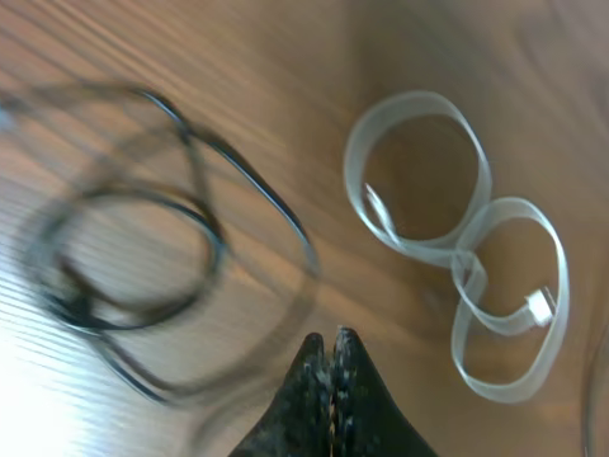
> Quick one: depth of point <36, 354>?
Somewhere near 22.3 cm.
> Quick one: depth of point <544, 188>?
Somewhere near 32.4 cm.
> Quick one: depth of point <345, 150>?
Somewhere near 26.9 cm.
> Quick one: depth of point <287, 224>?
Somewhere near 26.0 cm.
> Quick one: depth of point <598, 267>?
Somewhere near 34.9 cm.
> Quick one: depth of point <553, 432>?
Somewhere near 34.7 cm.
